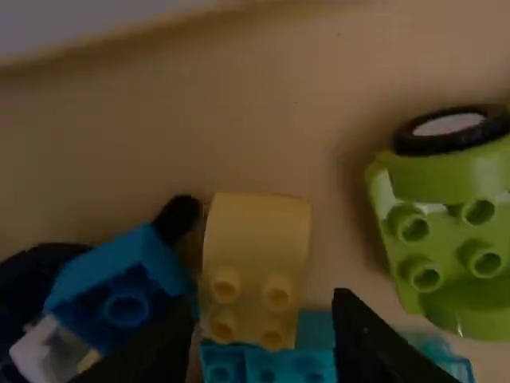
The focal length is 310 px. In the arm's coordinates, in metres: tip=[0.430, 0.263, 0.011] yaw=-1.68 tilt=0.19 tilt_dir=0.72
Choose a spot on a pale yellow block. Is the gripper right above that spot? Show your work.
Pale yellow block: pixel (255, 240)
Going straight down, the gripper lands at: (263, 307)
Offset right in the image: about -0.003 m
Offset up in the image: about 0.021 m
Image right, in the arm's axes = (cos(yaw), sin(yaw)) = (cos(-1.68), sin(-1.68)) = (-0.109, -0.994)
Image up, in the arm's axes = (-sin(yaw), cos(yaw)) = (0.994, -0.109)
Move = offset right * image right + offset up * image up = -0.003 * (-0.109, -0.994) + 0.021 * (0.994, -0.109) = (0.021, 0.001) m
Target = tip + move = (0.430, 0.263) + (0.021, 0.001) = (0.451, 0.264) m
Length of the move = sqrt(0.021^2 + 0.001^2) = 0.021 m
Lined up (within 0.02 m)? 0.021 >= 0.02, so no
